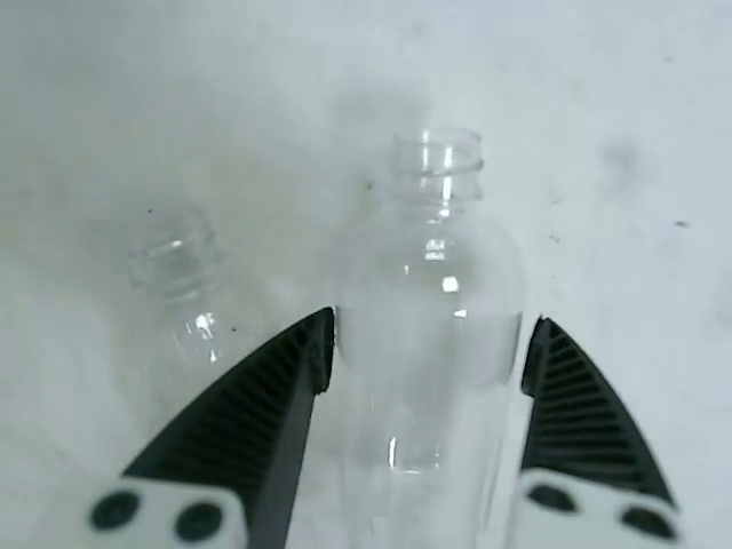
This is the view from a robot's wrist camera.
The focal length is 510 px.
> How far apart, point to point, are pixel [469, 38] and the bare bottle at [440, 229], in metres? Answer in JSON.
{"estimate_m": 0.045}
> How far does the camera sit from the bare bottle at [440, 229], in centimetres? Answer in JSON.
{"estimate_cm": 13.3}
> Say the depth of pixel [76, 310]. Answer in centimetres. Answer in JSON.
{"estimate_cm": 14.5}
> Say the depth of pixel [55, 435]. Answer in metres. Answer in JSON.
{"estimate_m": 0.161}
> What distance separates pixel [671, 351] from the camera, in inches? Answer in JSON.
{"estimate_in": 5.8}
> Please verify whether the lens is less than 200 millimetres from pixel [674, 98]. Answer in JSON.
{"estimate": true}
